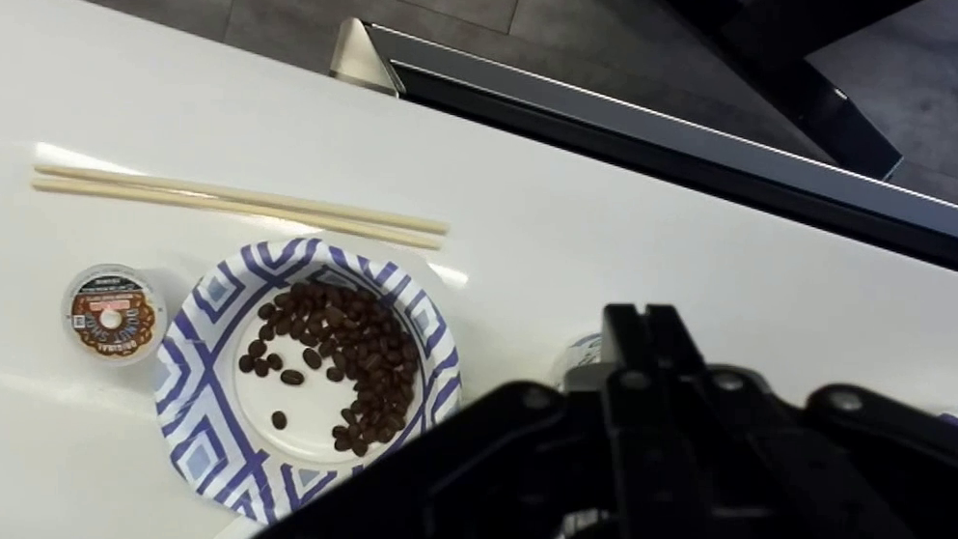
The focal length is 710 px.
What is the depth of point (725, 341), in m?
0.392
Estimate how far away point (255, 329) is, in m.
0.383
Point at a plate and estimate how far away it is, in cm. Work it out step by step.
Position in the image: (260, 468)
Edge pixels: (167, 442), (419, 286)
Apparent size = sqrt((419 - 167)**2 + (442 - 286)**2) = 296 px
Actual size ~ 14.9 cm
Depth = focal length * actual size / apparent size = 710 * 14.9 / 296 = 35.7 cm
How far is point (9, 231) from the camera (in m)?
0.381
